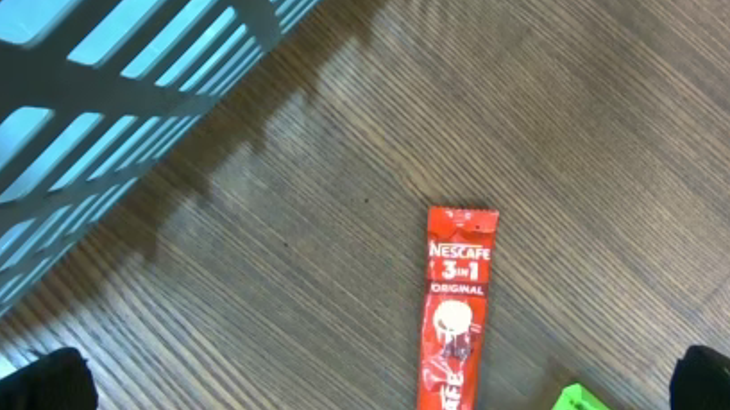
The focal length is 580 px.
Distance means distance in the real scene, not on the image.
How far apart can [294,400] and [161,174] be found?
13.0 centimetres

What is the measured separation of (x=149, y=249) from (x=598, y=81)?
0.240 meters

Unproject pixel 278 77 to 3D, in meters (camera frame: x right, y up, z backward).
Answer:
(-0.043, 0.063, -0.287)

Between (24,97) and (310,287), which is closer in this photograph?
(24,97)

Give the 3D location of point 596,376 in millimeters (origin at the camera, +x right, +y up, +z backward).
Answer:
(119, -88, -297)

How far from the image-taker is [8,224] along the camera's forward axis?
6.48 inches

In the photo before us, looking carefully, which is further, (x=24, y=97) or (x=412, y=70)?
(x=412, y=70)

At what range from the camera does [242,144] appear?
28.9 cm

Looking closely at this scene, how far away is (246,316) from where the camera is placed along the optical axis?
294 millimetres

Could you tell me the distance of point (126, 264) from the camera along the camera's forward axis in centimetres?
29.2

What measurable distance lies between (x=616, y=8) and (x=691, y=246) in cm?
12.8

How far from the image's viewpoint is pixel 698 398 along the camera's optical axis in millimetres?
88

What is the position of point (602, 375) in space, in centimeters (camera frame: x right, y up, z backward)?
(12.2, -8.7, -29.7)

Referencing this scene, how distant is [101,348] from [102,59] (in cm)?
20.9

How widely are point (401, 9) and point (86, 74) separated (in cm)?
19.0

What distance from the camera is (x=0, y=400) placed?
78mm

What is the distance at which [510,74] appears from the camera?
0.287 metres

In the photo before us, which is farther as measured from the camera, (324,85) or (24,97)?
(324,85)

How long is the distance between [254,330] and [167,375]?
1.92 inches

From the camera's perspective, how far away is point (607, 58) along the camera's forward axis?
287mm

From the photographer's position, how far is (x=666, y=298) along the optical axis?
0.295 metres
